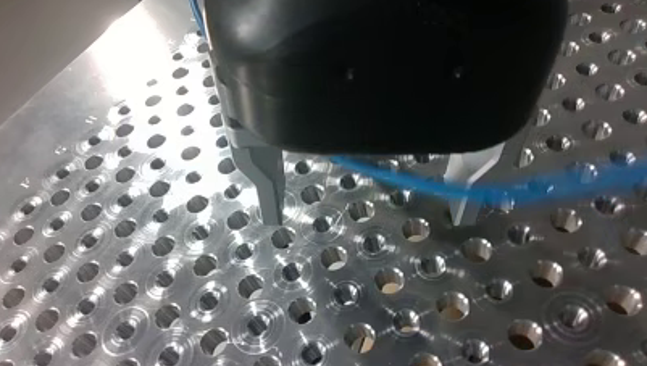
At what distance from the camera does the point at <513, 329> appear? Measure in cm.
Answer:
The depth of the point at <513, 329> is 13.5 cm.
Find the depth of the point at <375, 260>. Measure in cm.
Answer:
The camera depth at the point at <375, 260> is 15.5 cm.
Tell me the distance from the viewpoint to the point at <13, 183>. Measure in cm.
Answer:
Along the camera's viewing axis, the point at <13, 183> is 21.7 cm out.
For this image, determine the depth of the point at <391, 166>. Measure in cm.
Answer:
The point at <391, 166> lies at roughly 17.7 cm from the camera.
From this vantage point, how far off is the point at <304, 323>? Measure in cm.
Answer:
The point at <304, 323> has a depth from the camera of 15.1 cm.
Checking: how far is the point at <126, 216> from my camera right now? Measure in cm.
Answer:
Looking through the camera, the point at <126, 216> is about 19.0 cm away.
